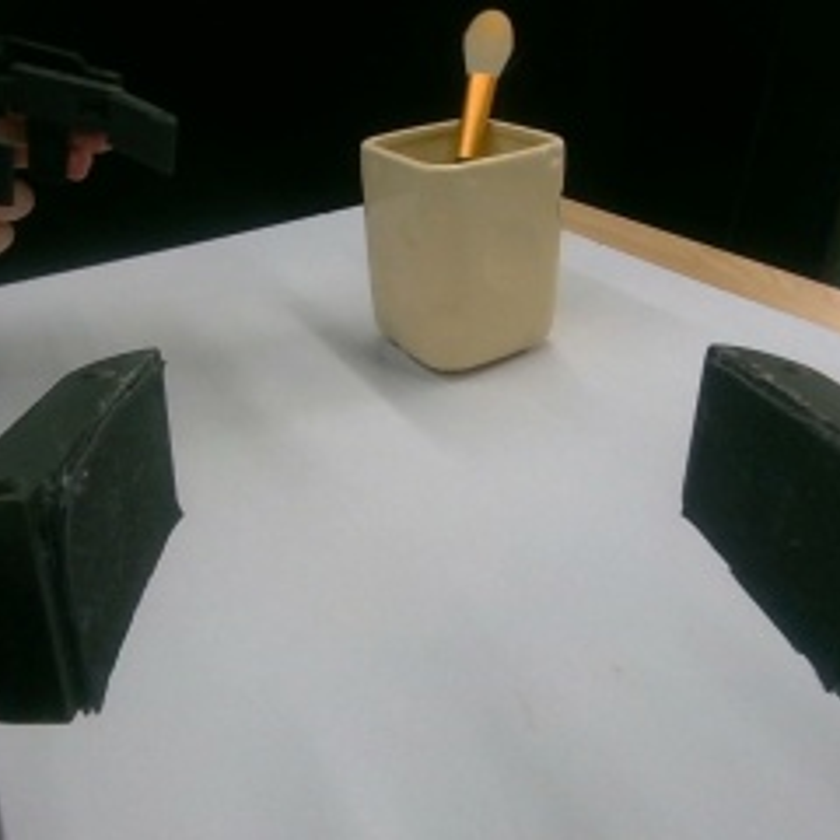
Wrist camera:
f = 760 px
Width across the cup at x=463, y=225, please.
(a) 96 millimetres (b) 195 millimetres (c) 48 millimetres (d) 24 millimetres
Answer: (a)
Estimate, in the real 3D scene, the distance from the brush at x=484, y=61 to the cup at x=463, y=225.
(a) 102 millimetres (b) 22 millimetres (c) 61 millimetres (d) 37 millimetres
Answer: (a)
